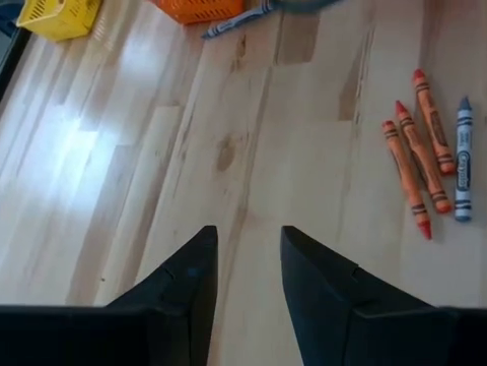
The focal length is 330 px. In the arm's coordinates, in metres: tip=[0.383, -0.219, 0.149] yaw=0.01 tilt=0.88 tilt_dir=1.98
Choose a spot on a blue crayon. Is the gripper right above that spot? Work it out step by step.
Blue crayon: at (465, 115)
Where the gripper would land: (330, 294)
Error right in the picture ≈ 0.110 m
Error up in the picture ≈ 0.111 m
Picture right, in the arm's axes = (cos(yaw), sin(yaw)) = (cos(0.01), sin(0.01)) = (1.000, 0.010)
Picture up, in the arm's axes = (-sin(yaw), cos(yaw)) = (-0.010, 1.000)
Move = error right · picture right + error up · picture up = 0.110 · (1.000, 0.010) + 0.111 · (-0.010, 1.000) = (0.109, 0.112) m
Target = tip + move = (0.383, -0.219) + (0.109, 0.112) = (0.492, -0.107) m
Length of the move = √(0.109² + 0.112²) = 0.156 m
Lined up (within 0.02 m)? 0.156 ≥ 0.02, so no
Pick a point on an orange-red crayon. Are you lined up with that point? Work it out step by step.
Orange-red crayon: at (428, 108)
Where the gripper would land: (330, 294)
Error right in the picture ≈ 0.091 m
Error up in the picture ≈ 0.124 m
Picture right, in the arm's axes = (cos(yaw), sin(yaw)) = (cos(0.01), sin(0.01)) = (1.000, 0.010)
Picture up, in the arm's axes = (-sin(yaw), cos(yaw)) = (-0.010, 1.000)
Move = error right · picture right + error up · picture up = 0.091 · (1.000, 0.010) + 0.124 · (-0.010, 1.000) = (0.090, 0.125) m
Target = tip + move = (0.383, -0.219) + (0.090, 0.125) = (0.473, -0.094) m
Length of the move = √(0.090² + 0.125²) = 0.154 m
Lined up (within 0.02 m)? 0.154 ≥ 0.02, so no
